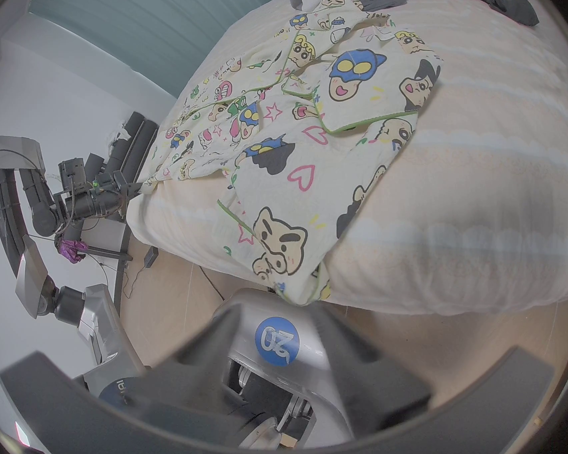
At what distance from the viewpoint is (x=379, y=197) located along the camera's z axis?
0.113m

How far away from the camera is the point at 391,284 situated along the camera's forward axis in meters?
0.114

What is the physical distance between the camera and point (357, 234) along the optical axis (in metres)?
0.120

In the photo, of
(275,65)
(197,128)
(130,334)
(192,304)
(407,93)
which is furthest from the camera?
(130,334)

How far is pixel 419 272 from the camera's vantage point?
10.0cm

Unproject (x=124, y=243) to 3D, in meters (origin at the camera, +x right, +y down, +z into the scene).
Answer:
(-1.817, 0.213, 1.498)

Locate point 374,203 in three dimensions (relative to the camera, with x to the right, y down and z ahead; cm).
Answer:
(6.5, -1.6, 11.6)

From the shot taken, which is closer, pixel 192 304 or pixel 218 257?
pixel 218 257

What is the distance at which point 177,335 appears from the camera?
2.701 feet

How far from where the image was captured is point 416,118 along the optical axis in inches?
3.53

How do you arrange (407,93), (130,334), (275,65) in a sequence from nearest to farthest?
(407,93), (275,65), (130,334)

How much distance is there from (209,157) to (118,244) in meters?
2.169

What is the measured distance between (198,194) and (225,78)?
0.304m

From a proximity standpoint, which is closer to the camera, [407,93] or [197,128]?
[407,93]

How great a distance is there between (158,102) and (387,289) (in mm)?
2523

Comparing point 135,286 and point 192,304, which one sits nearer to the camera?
point 192,304

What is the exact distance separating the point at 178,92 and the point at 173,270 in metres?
2.120

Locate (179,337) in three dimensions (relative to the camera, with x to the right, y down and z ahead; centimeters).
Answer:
(-60.1, 66.2, 81.2)

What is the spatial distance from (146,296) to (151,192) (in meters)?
1.290

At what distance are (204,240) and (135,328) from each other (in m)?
1.819

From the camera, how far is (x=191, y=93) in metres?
0.441

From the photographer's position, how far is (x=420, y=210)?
0.095 metres

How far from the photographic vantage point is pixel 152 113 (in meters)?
1.398
